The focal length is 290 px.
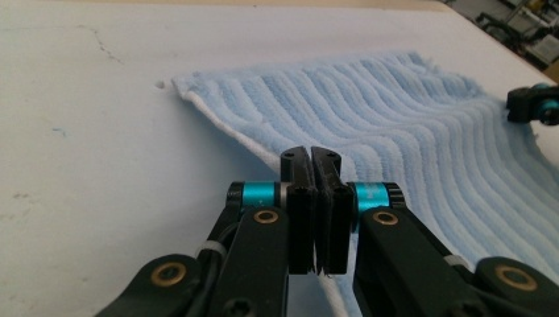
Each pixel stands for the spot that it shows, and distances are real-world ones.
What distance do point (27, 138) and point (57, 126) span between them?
13 mm

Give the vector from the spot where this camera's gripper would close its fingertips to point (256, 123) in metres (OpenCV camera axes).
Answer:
(-0.023, -0.028, 0.056)

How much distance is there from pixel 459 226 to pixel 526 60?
3.427m

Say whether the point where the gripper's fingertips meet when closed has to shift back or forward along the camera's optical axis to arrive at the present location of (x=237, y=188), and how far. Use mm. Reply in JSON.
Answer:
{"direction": "back", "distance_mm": 27}

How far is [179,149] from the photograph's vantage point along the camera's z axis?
0.492ft

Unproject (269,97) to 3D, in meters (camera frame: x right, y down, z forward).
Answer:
(-0.007, -0.041, 0.191)

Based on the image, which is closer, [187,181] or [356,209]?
[356,209]

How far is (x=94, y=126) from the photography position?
14.3 cm

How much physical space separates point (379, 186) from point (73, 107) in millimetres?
152

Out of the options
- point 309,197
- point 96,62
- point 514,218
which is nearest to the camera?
point 309,197

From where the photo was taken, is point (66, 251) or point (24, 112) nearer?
point (66, 251)

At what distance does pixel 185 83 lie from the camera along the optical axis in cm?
17.5

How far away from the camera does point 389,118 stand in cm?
21.5

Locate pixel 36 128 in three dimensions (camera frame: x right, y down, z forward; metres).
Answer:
(-0.114, -0.014, 0.132)

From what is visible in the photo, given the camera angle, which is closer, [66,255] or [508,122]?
[66,255]

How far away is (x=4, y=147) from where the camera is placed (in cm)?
12.3

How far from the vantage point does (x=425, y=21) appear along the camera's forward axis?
1.347 feet

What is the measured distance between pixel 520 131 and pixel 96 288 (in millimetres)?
313

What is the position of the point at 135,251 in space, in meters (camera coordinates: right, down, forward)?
(-0.058, 0.037, 0.114)

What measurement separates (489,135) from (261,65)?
0.189 meters

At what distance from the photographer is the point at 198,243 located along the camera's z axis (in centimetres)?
12.4

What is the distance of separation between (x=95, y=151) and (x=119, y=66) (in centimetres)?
6.5

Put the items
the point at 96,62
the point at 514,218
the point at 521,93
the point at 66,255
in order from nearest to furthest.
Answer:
1. the point at 66,255
2. the point at 96,62
3. the point at 514,218
4. the point at 521,93

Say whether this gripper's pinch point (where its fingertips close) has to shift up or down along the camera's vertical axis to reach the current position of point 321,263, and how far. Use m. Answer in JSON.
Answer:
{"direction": "down", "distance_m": 0.024}

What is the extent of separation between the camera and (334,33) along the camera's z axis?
292 millimetres

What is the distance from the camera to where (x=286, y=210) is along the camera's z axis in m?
0.082

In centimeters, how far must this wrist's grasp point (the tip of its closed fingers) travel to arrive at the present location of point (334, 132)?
8.3
